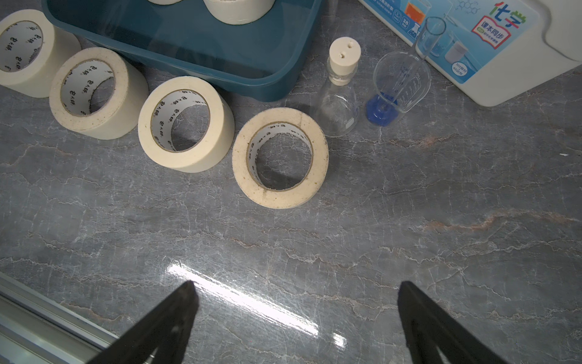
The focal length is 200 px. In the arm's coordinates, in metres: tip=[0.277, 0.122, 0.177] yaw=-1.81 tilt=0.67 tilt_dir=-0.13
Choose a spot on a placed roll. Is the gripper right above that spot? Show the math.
Placed roll: at (277, 120)
Where the gripper would land: (308, 248)
Offset right in the image ≈ -0.037 m
Offset up in the image ≈ 0.145 m
Image right, in the arm's axes = (cos(yaw), sin(yaw)) = (cos(-1.81), sin(-1.81)) = (-0.237, -0.972)
Image up, in the arm's axes = (-sin(yaw), cos(yaw)) = (0.972, -0.237)
Move = offset right × image right + offset up × image up = -0.037 × (-0.237, -0.972) + 0.145 × (0.972, -0.237) = (0.150, 0.002) m
New position = tip + move = (0.277, 0.122) + (0.150, 0.002) = (0.427, 0.124) m
Length of the move = √(0.150² + 0.002²) = 0.150 m
Lined up (within 0.02 m)? 0.150 ≥ 0.02, so no
